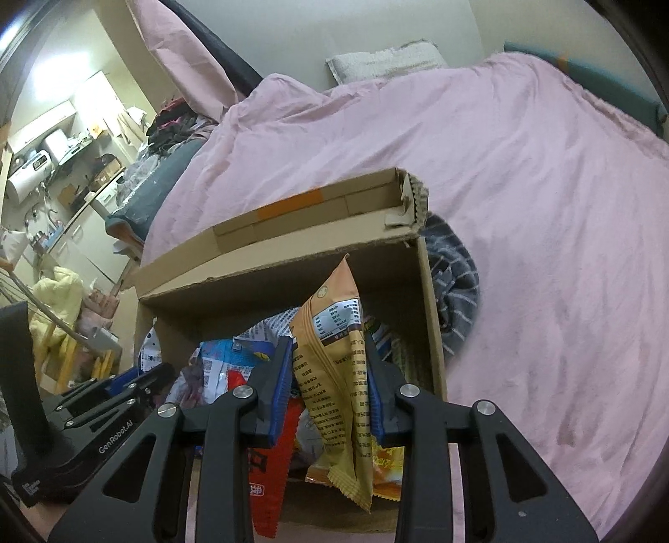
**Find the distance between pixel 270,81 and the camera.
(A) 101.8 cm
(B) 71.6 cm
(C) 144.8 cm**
B

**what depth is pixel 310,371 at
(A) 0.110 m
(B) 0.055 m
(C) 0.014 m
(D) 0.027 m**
A

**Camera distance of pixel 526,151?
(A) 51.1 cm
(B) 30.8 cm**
B

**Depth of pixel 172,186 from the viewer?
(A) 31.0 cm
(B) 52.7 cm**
B

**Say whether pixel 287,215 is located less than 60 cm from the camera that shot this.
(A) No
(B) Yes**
B

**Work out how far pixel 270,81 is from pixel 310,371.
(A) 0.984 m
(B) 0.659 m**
A

